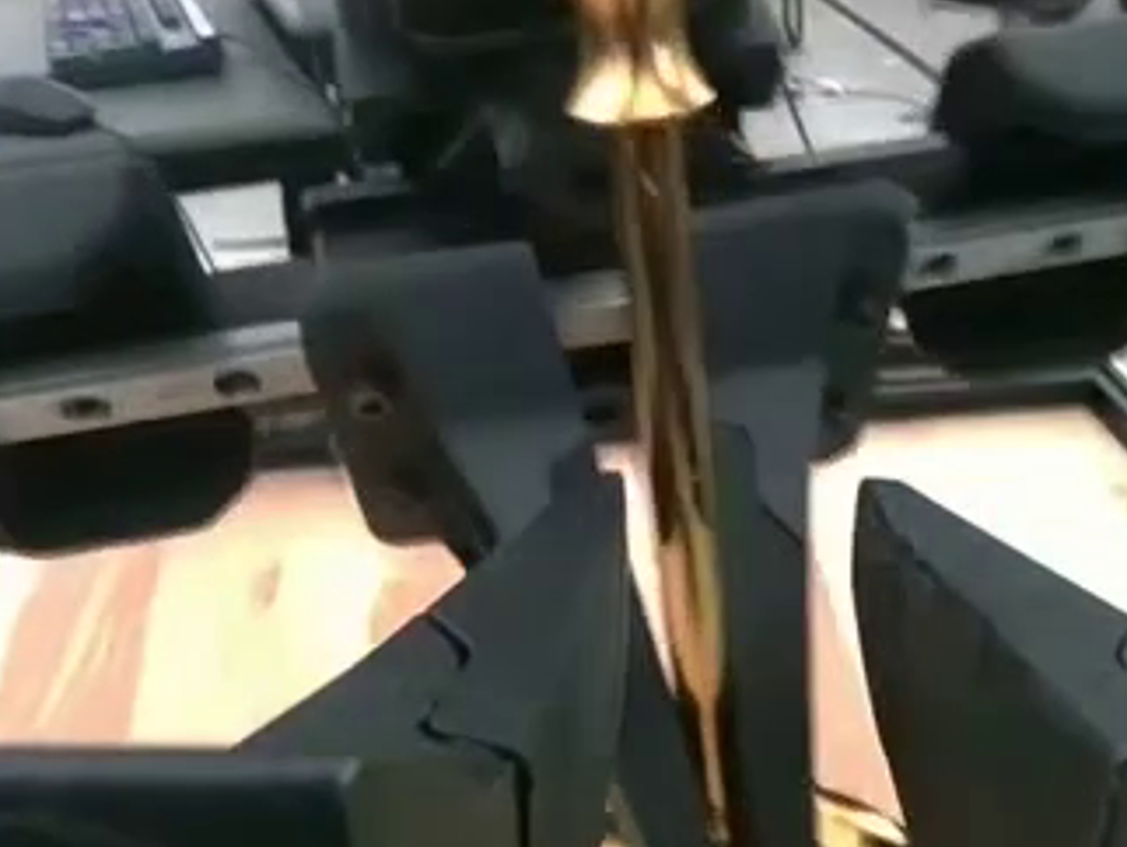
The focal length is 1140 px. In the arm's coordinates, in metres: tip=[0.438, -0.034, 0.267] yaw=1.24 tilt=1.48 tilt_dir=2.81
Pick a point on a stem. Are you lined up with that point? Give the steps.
Stem: at (666, 498)
Spot straight below the gripper: (747, 520)
Error right in the image ≈ -0.008 m
Error up in the image ≈ 0.010 m
Image right, in the arm's axes = (cos(yaw), sin(yaw)) = (cos(1.24), sin(1.24)) = (0.325, 0.946)
Image up, in the arm's axes = (-sin(yaw), cos(yaw)) = (-0.946, 0.325)
Move = error right × image right + error up × image up = -0.008 × (0.325, 0.946) + 0.010 × (-0.946, 0.325) = (-0.012, -0.004) m
New position = tip + move = (0.438, -0.034) + (-0.012, -0.004) = (0.426, -0.038) m
Length of the move = √((-0.012)² + (-0.004)²) = 0.013 m
Lined up (within 0.02 m)? 0.013 < 0.02, so yes
